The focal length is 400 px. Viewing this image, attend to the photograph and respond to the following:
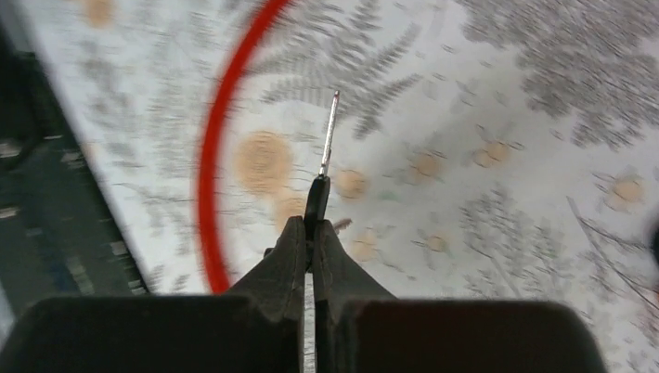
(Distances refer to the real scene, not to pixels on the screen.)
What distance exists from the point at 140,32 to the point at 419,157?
209mm

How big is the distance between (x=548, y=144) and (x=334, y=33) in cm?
13.1

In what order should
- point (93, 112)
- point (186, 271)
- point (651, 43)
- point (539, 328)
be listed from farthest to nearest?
point (93, 112) → point (186, 271) → point (651, 43) → point (539, 328)

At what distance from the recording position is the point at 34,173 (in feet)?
0.97

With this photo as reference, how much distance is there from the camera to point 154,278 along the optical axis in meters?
0.27

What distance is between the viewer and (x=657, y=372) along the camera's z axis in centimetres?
19.5

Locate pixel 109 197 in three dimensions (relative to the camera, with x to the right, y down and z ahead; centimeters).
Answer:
(-15.7, 0.8, 27.9)

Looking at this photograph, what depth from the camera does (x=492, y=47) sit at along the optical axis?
21.3cm

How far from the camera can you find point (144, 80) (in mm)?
271

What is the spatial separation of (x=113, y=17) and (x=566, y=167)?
305 millimetres

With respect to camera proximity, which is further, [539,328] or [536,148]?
[536,148]

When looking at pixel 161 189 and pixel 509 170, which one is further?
pixel 161 189

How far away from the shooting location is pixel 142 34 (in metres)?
0.27

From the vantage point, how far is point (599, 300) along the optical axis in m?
0.20

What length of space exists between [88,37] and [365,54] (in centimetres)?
20.8

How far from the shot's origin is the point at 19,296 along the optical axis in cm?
29.8

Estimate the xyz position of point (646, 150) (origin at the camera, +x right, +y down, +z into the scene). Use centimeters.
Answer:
(15.1, -1.7, 19.5)
